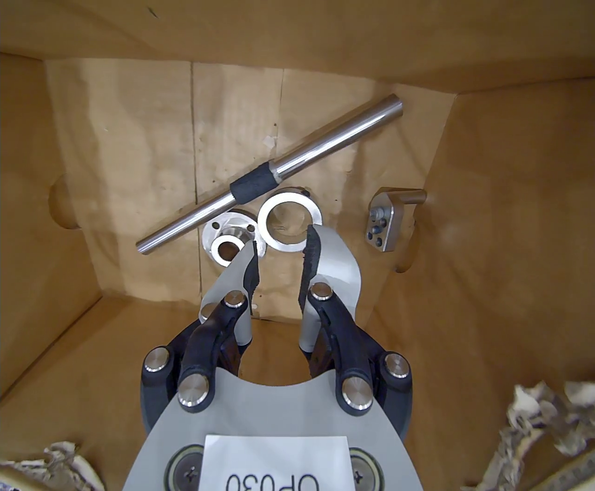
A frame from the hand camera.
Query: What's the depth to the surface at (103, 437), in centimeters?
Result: 13.1 centimeters
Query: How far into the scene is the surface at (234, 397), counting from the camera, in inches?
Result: 2.3 inches
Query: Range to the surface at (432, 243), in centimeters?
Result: 15.1 centimeters
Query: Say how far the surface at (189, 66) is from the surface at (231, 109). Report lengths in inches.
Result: 1.4 inches
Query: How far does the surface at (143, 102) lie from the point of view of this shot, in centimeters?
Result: 14.7 centimeters
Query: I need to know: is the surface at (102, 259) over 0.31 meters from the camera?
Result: no
